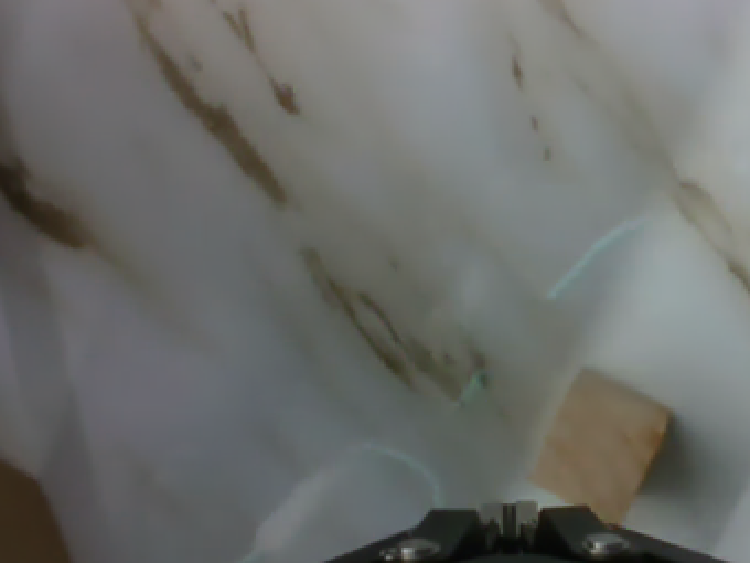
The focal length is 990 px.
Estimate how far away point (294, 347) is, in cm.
32.8
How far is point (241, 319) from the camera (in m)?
0.331
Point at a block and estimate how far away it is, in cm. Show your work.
Position in the image: (601, 447)
Edges: (554, 423), (647, 469)
Size in the image = sqrt((647 - 554)^2 + (469 - 423)^2) = 104 px
Real size ≈ 2.9 cm
Depth = focal length * real size / size in the image = 990 * 2.9 / 104 = 27.6 cm
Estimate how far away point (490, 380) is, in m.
0.317
